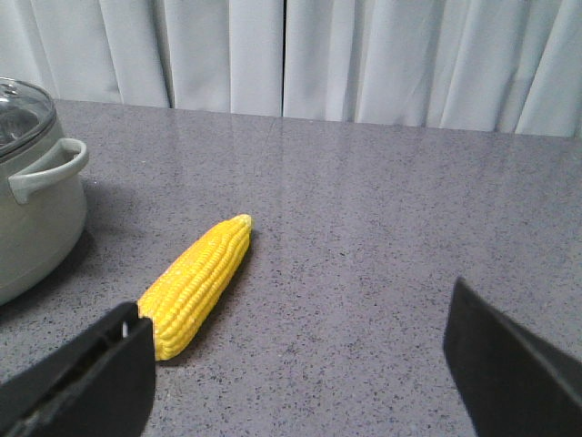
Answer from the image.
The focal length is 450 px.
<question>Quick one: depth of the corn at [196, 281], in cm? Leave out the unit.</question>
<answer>36.5</answer>
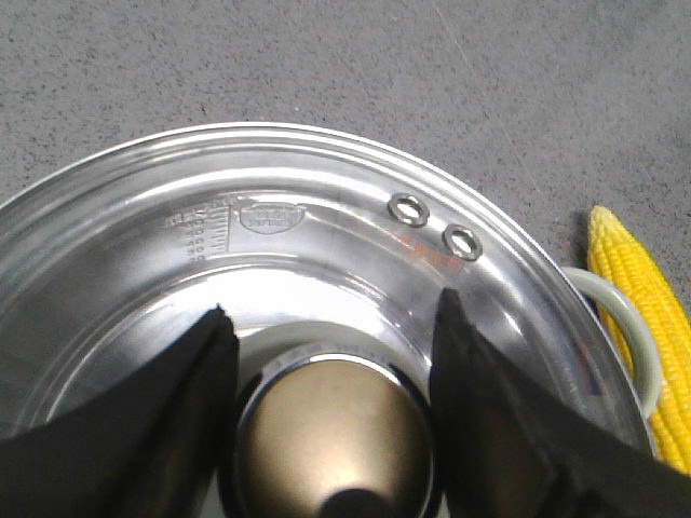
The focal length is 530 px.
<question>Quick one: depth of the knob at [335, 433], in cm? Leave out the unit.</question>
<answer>9.7</answer>
